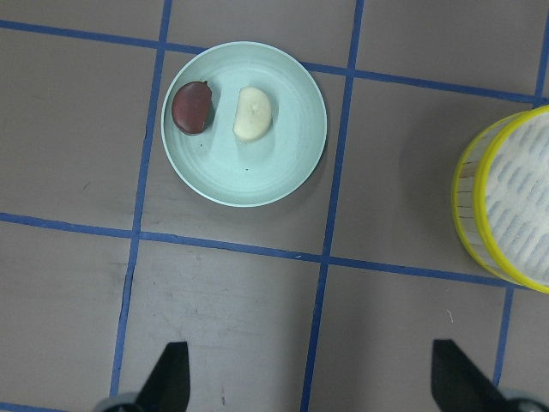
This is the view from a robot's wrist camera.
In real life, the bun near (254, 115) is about 6.2 cm long.
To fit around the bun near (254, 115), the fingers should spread 4.3 cm.
